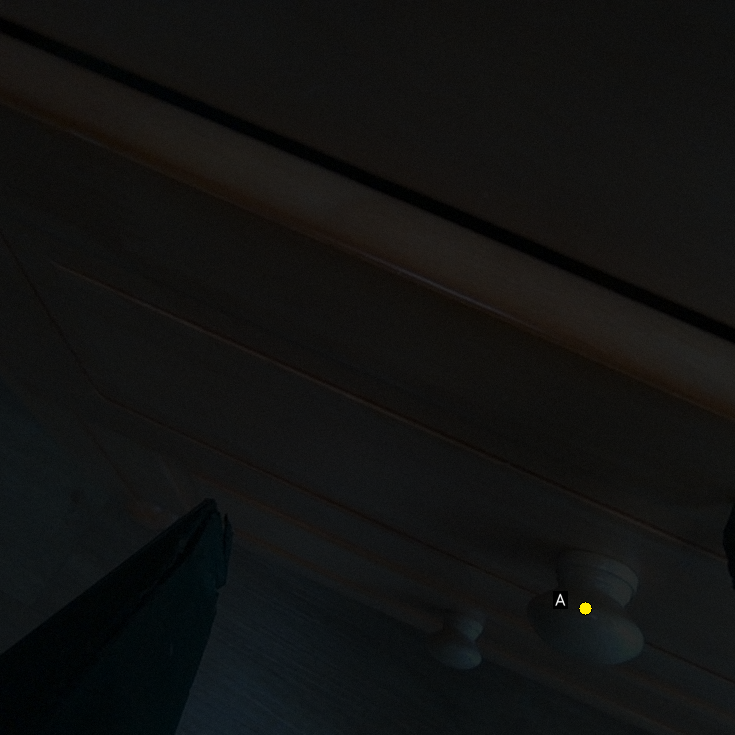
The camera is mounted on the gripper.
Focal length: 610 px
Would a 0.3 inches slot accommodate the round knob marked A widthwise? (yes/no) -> no
